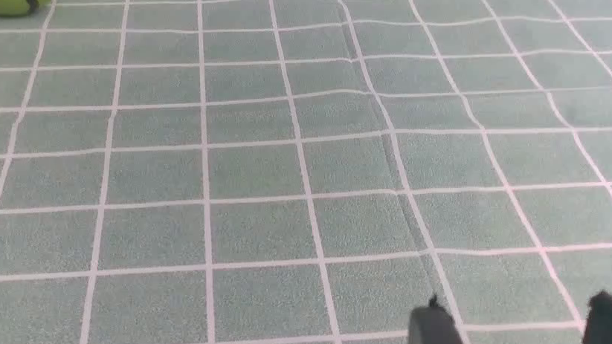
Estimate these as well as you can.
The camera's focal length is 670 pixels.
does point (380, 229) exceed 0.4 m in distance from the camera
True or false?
false

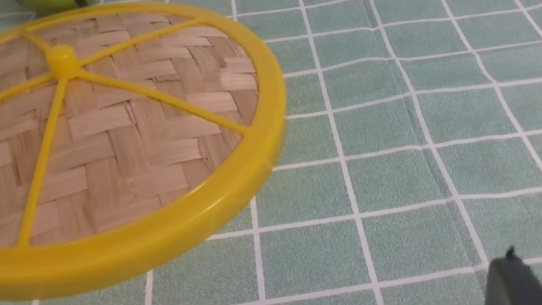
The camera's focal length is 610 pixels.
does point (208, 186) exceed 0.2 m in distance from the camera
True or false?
true

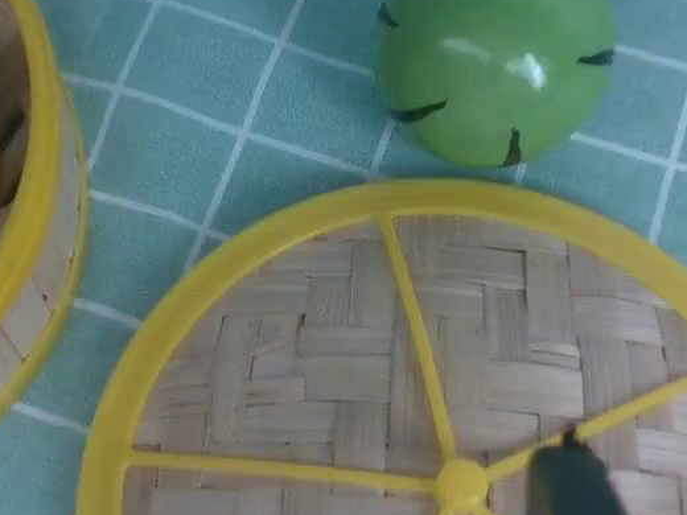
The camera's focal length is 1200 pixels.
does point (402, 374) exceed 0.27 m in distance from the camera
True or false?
true

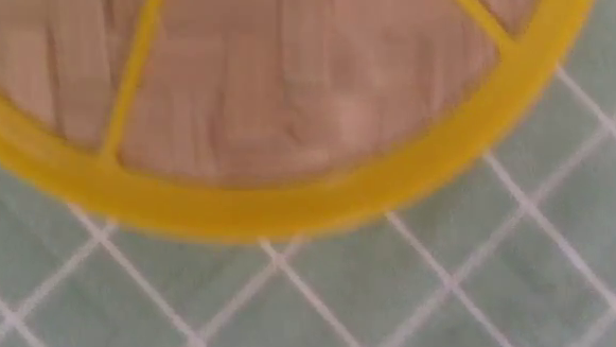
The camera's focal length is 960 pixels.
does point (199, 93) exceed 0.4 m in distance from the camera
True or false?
false

